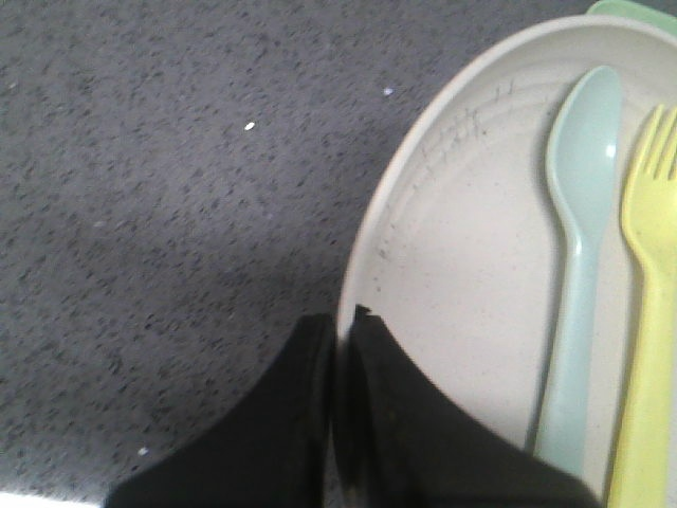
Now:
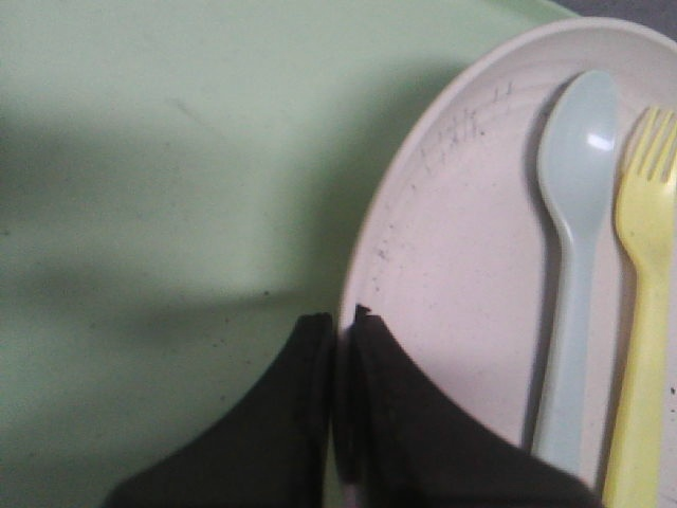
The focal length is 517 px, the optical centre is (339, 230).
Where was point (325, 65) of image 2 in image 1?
out of view
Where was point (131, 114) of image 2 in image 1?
hidden
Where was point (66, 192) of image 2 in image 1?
hidden
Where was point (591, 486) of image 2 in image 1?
out of view
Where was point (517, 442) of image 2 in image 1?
out of view
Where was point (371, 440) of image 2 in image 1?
on the gripper
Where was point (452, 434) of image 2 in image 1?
on the gripper
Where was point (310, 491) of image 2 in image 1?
on the gripper
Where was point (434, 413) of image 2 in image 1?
on the gripper
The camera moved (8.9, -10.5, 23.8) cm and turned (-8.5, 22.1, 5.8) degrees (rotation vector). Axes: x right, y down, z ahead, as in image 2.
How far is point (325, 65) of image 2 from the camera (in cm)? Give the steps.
Same point in image 1: out of view, so can't triangulate
Depth by eye: about 18.3 cm
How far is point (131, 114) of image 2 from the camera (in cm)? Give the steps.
Same point in image 1: hidden, so can't triangulate
Depth by eye: about 14.1 cm
